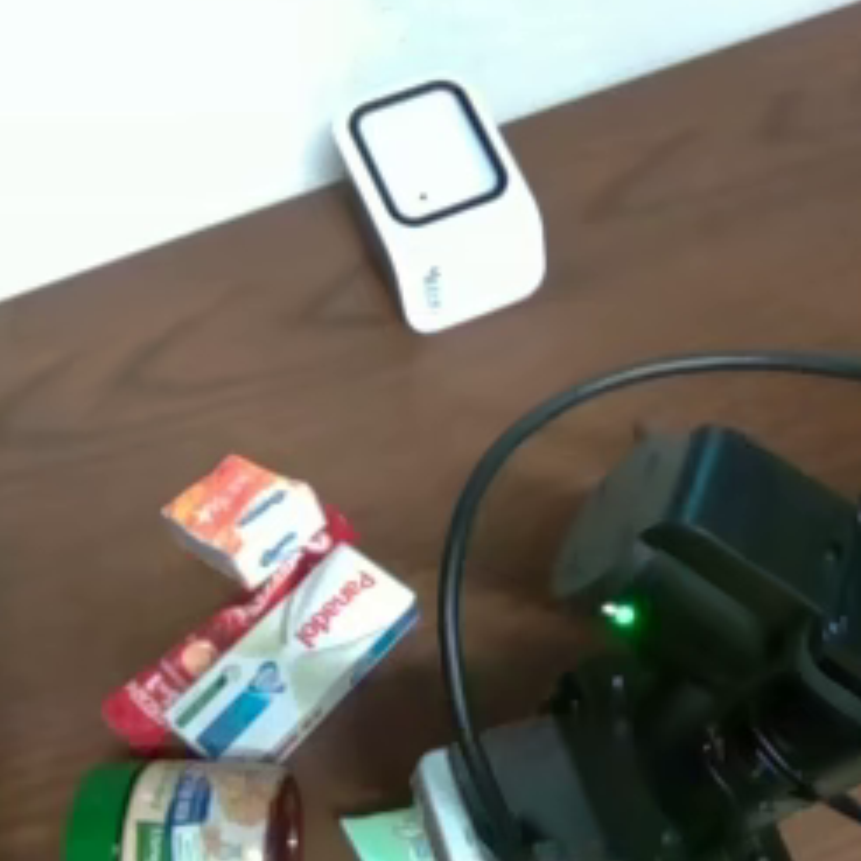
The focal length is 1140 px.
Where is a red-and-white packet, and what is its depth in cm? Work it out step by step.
Location: (134, 708)
Edges: (120, 736), (341, 516)
Size in the image = √((341 - 120)² + (736 - 516)²) = 312 px
Actual size ≈ 15.4 cm
Distance = focal length × actual size / size in the image = 1140 × 15.4 / 312 = 56.3 cm
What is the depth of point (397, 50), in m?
0.693
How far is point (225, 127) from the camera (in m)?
0.687
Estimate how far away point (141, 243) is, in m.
0.727
